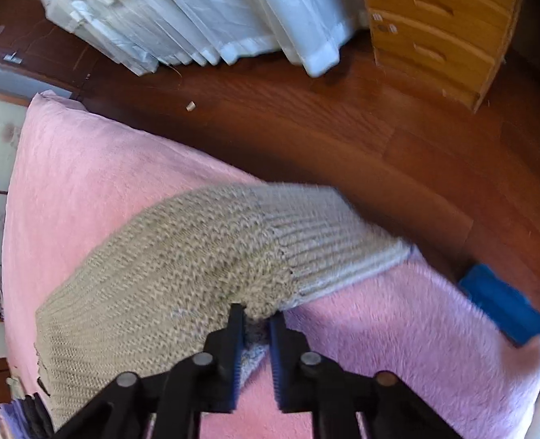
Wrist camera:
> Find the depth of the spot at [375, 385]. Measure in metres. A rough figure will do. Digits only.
0.06
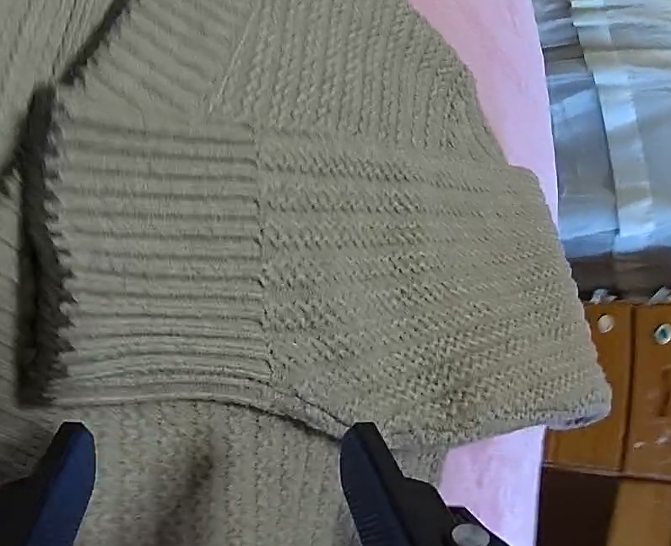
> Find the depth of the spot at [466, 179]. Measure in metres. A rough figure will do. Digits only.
0.25
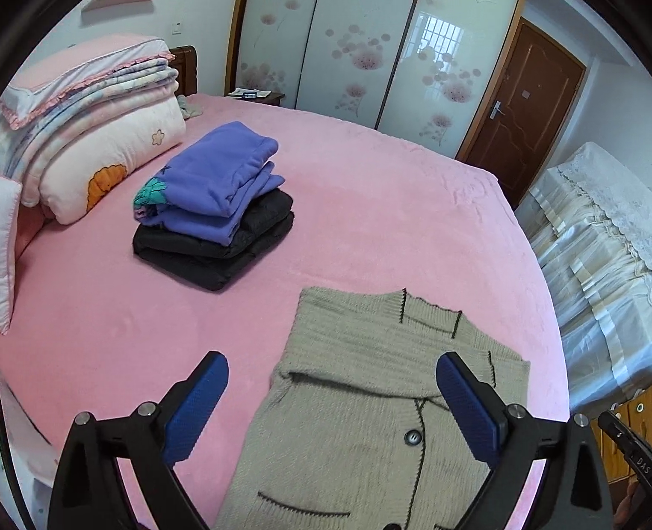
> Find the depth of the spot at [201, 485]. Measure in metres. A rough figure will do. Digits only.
0.24
